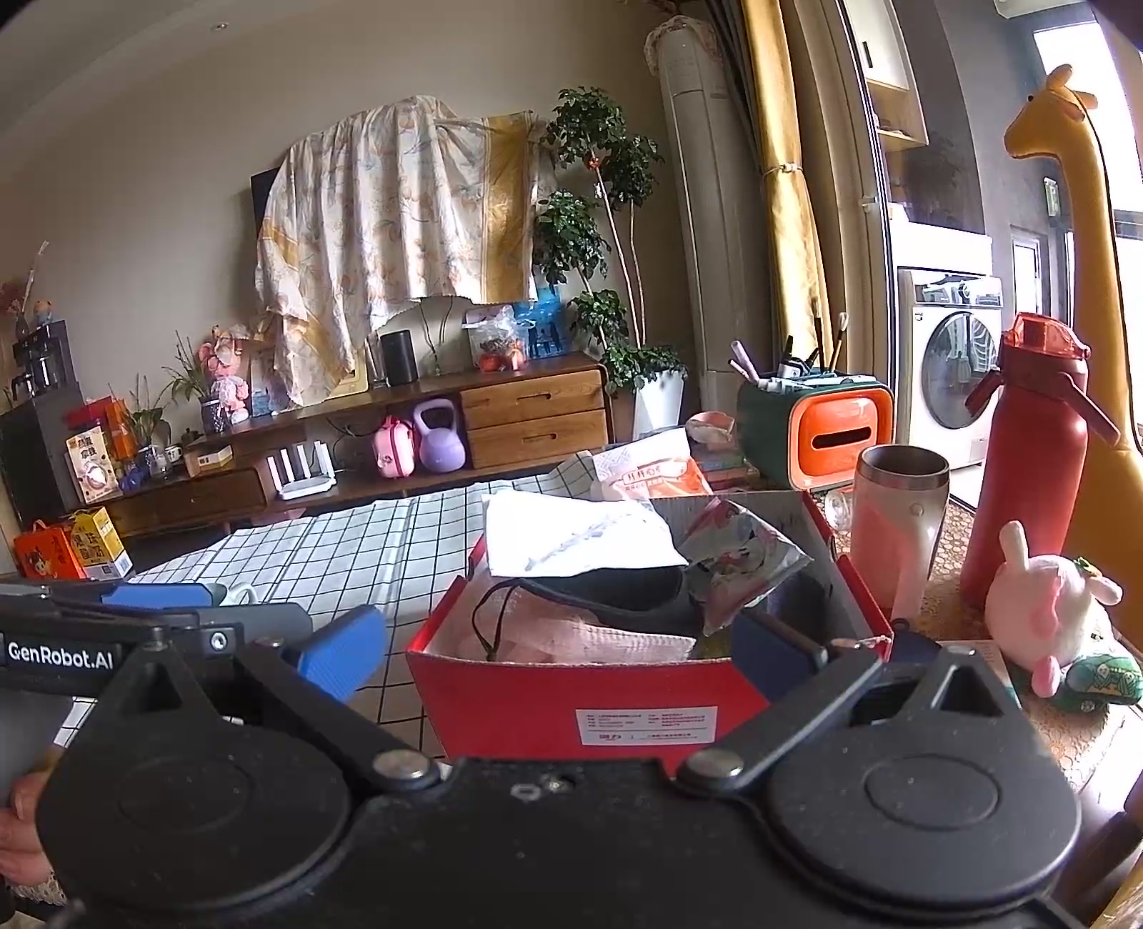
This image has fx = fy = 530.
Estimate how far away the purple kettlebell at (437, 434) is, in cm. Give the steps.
Real span ≈ 26.6 cm
Opposite edges: (429, 400), (446, 471)
Span in pixels = sqrt((446 - 429)^2 + (471 - 400)^2) = 73 px
Depth = focal length * real span / span in pixels = 530 * 26.6 / 73 = 193.1 cm
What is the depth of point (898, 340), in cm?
155.5
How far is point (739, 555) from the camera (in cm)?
33.8
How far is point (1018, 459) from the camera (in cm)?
31.6
